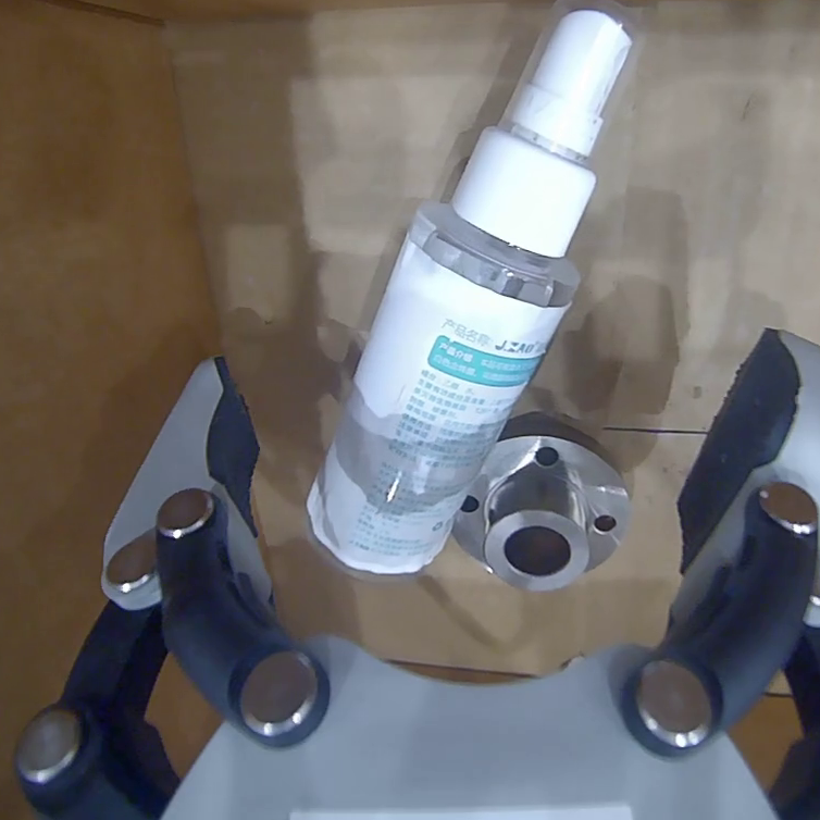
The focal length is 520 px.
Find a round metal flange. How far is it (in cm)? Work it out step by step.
Position in the image: (544, 513)
Endpoints: (504, 578), (591, 439)
Size in the image = sqrt((591 - 504)^2 + (578 - 439)^2) = 164 px
Actual size: about 4.4 cm
Depth = focal length * actual size / size in the image = 520 * 4.4 / 164 = 14.0 cm
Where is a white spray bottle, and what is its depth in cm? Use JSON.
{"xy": [481, 289], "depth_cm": 10.1}
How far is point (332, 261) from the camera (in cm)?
14.2
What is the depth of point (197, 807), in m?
0.050
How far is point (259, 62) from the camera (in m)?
0.127
